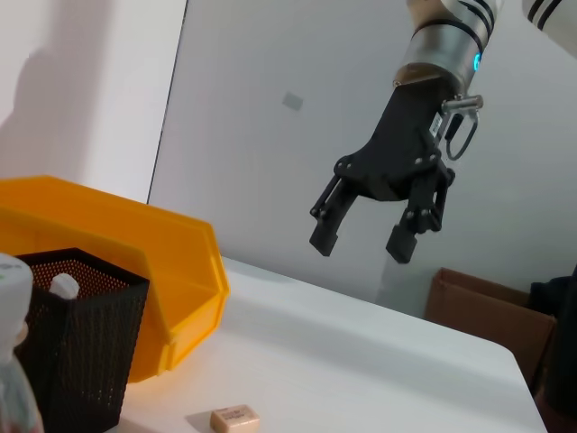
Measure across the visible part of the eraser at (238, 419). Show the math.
Physical size ≈ 3.7 cm
Opposite edges: (210, 419), (259, 419)
Size in pixels = 259 − 210 = 49 px
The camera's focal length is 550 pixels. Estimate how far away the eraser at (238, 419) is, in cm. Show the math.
Depth = focal length × physical size ÷ size in pixels = 550 × 3.7 ÷ 49 = 41.5 cm
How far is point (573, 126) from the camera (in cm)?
259.4
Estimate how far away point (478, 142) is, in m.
2.662
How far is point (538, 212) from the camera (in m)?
2.693
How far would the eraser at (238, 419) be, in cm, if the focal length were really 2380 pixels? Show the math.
Depth = focal length × physical size ÷ size in pixels = 2380 × 3.7 ÷ 49 = 179.7 cm
